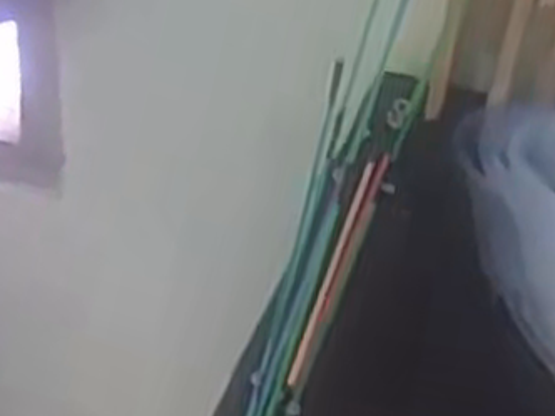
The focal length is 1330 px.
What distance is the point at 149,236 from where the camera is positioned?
1.465 m

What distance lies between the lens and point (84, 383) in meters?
1.561

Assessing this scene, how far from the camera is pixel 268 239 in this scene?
4.695 ft

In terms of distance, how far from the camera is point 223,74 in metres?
1.367

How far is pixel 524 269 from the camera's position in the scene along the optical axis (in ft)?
3.191

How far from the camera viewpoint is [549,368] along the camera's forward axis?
3.052ft

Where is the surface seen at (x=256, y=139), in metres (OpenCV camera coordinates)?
(-0.022, -0.071, 1.375)

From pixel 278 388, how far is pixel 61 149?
0.902m

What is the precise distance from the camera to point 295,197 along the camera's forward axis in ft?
4.572

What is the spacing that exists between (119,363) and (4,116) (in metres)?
0.320

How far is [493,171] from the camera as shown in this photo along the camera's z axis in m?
1.009

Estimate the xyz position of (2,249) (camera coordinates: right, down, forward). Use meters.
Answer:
(-0.316, 0.048, 1.520)

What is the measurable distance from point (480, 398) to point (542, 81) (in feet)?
1.088

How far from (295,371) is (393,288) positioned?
1.438 ft

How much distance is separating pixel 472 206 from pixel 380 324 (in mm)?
114

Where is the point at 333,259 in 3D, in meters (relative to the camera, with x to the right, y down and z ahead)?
(0.022, 0.020, 0.518)

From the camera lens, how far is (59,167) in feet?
4.756
